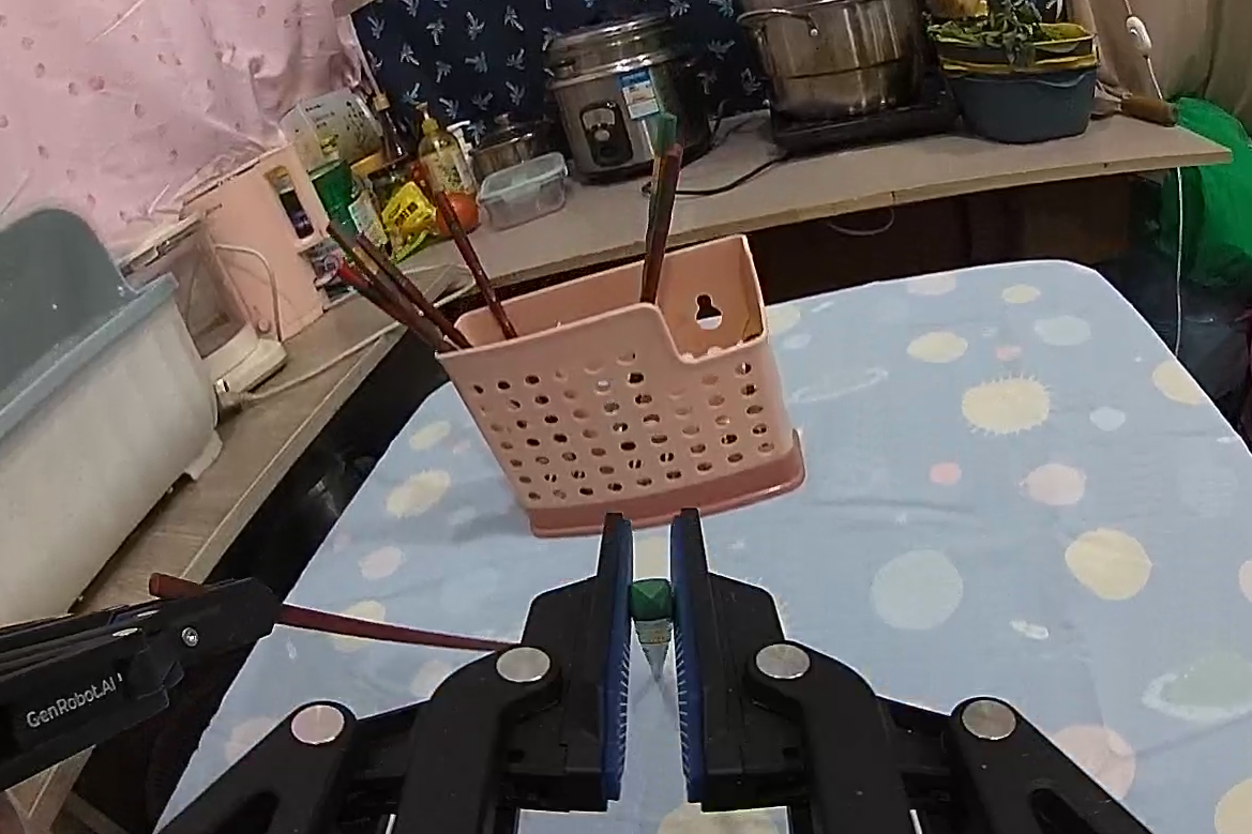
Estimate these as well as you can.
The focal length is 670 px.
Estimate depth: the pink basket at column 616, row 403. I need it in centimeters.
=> 37.1 centimeters
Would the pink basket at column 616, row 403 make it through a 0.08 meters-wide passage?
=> nope
